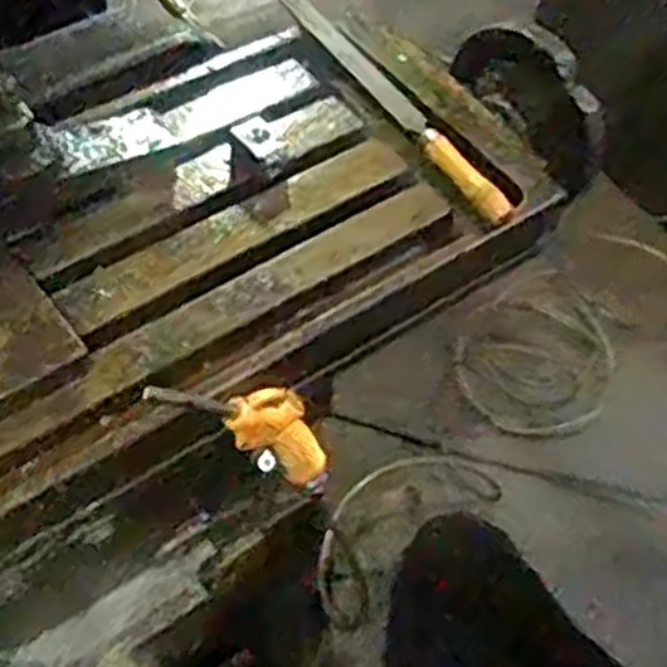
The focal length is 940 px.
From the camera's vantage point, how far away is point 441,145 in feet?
2.074

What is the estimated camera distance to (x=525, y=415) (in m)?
1.595

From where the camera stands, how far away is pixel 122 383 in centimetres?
51.7

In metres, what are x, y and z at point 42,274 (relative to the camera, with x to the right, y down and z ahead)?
(-0.171, -0.034, 0.549)

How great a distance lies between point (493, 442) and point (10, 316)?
113.3 cm

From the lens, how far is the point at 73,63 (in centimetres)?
65.5

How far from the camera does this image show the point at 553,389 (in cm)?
164.1

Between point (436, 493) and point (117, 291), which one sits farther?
point (436, 493)

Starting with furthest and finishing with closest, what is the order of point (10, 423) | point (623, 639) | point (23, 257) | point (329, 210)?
point (623, 639)
point (329, 210)
point (23, 257)
point (10, 423)

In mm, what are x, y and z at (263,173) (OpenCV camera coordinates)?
(-45, -104, 614)

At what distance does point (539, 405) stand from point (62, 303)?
1.193 meters

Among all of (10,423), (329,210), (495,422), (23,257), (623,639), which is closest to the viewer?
(10,423)

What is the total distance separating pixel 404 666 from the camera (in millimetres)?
691

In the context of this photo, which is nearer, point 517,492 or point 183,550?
point 183,550

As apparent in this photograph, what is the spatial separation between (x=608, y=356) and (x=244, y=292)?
4.343ft

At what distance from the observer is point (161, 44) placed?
26.53 inches

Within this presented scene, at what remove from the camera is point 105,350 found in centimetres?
51.8

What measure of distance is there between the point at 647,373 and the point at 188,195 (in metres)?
1.338

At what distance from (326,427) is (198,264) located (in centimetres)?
92.7

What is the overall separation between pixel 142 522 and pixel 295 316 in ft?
0.559

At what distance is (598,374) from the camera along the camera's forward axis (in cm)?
171.6

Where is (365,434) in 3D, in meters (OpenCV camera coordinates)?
(0.051, 0.162, 1.493)

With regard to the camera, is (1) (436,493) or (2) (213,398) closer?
(2) (213,398)
